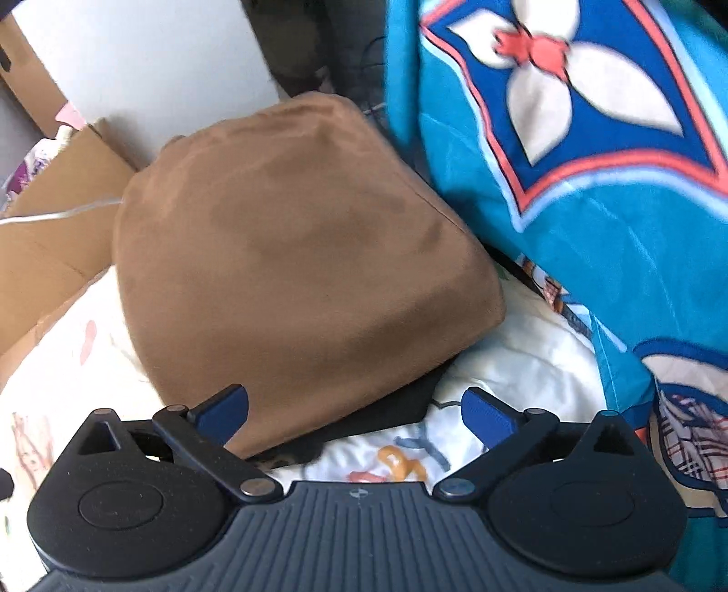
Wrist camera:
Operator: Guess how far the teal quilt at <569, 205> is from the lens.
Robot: Approx. 17.4 cm.
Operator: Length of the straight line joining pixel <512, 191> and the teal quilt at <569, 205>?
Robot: Approx. 4.2 cm.
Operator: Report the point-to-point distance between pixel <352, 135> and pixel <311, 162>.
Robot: Approx. 5.0 cm.
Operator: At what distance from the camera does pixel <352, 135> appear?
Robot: Approx. 28.5 cm.
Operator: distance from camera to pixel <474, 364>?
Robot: Approx. 26.8 cm.
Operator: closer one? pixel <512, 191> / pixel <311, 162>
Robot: Pixel <512, 191>.
